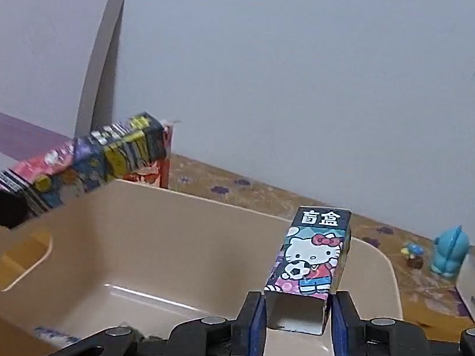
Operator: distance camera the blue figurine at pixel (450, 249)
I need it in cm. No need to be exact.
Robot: 56 cm
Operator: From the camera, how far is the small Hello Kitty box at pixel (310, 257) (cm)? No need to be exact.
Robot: 15 cm
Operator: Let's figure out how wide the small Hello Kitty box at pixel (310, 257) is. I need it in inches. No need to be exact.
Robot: 1 in
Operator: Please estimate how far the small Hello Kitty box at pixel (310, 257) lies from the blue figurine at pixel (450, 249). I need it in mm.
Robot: 460 mm
